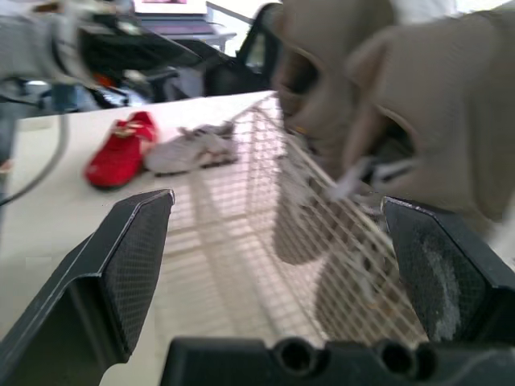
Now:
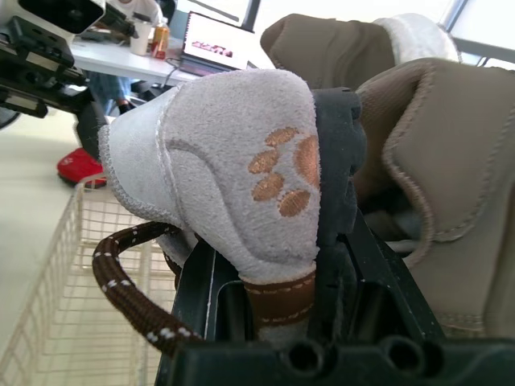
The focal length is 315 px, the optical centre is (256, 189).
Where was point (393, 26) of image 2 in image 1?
out of view
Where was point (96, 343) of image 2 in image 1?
[195, 312]
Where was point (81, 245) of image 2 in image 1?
hidden
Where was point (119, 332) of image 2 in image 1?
[208, 298]
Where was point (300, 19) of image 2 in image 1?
out of view
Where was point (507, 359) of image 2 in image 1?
on the gripper
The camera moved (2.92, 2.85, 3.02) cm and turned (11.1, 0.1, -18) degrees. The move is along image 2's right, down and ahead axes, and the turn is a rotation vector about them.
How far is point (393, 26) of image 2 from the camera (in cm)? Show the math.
Same point in image 1: out of view, so can't triangulate
Estimated depth ≈ 18.0 cm
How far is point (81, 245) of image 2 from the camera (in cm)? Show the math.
Same point in image 1: hidden, so can't triangulate
Estimated depth ≈ 35.9 cm
